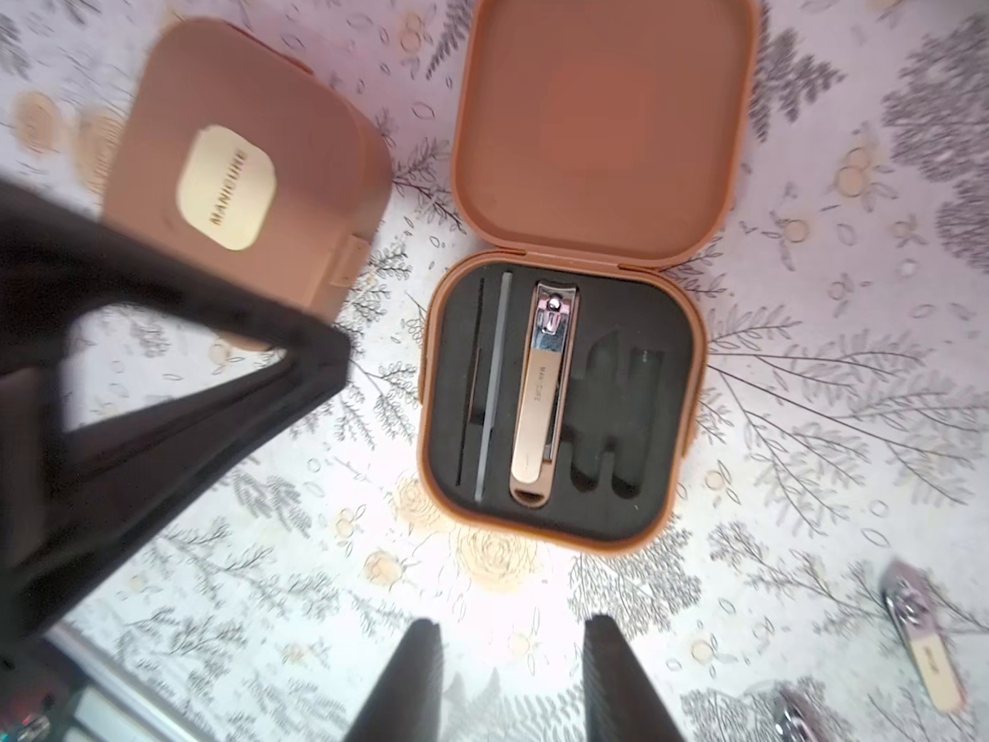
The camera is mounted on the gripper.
the small nail clipper @ column 905, row 588 L/R: right
the brown case @ column 277, row 232 from fingertips, gripper axes: left by 10 cm, then up by 5 cm, then forward by 14 cm
fingertips to the small nail clipper @ column 905, row 588 along approach axis: 7 cm
